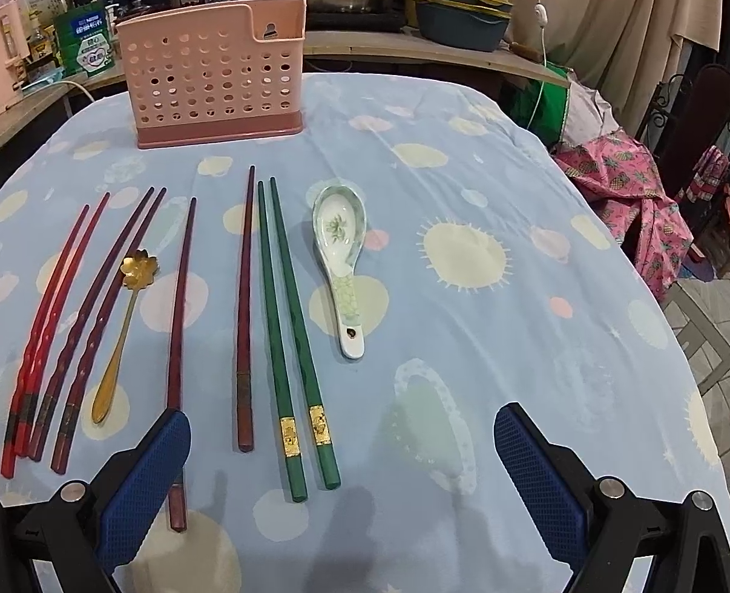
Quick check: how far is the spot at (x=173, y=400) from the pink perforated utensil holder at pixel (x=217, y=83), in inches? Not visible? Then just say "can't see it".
About 12 inches

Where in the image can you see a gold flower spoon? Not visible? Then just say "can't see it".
(x=139, y=271)

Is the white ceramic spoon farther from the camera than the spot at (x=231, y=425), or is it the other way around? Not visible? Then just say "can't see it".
The white ceramic spoon

